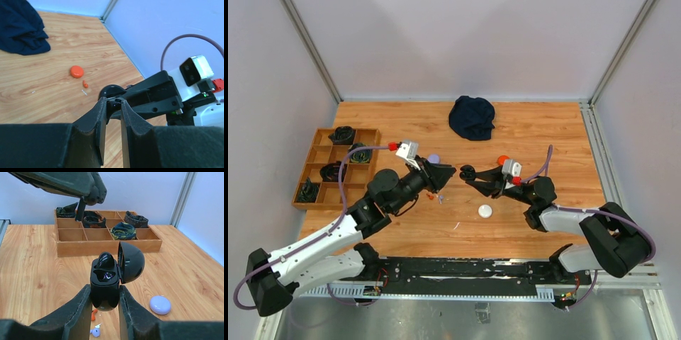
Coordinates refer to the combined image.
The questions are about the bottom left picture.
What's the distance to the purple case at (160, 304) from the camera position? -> Approximately 40.8 centimetres
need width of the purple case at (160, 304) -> Approximately 5.0 centimetres
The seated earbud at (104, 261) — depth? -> Approximately 13.0 centimetres
